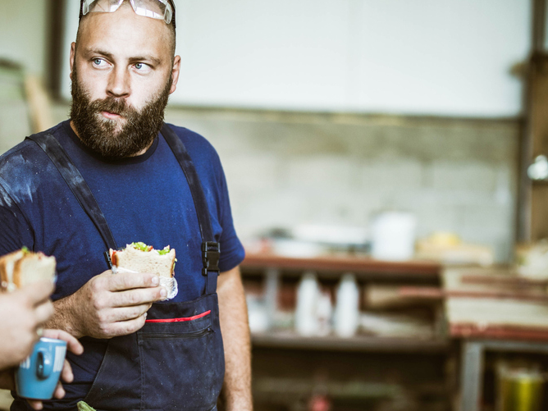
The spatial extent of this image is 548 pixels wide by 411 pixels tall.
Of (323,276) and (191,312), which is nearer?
(191,312)

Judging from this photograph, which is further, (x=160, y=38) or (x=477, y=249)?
(x=477, y=249)

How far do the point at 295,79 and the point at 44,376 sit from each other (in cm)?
495

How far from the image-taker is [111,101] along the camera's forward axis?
179cm

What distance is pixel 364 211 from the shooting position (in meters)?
6.11

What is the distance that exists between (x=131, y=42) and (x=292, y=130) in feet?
14.2

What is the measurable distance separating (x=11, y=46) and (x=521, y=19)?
3.89 meters

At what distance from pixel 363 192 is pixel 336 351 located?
1.29 meters

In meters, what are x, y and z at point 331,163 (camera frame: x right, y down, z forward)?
(0.45, -0.33, 6.09)

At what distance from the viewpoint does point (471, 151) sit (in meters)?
6.07

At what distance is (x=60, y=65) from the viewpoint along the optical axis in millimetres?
6141

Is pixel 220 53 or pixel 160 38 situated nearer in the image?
pixel 160 38

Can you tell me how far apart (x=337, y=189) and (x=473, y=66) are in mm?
1400

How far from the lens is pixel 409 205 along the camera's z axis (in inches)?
240

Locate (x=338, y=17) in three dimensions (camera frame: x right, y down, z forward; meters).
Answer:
(0.50, -1.47, 6.10)

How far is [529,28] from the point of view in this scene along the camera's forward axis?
609 cm

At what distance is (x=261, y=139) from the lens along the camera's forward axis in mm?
6094

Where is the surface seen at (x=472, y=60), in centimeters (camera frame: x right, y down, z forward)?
(152, -112, 608)

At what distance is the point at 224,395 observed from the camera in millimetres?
2116

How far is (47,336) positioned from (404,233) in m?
4.34

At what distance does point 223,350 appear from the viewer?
2.04 metres
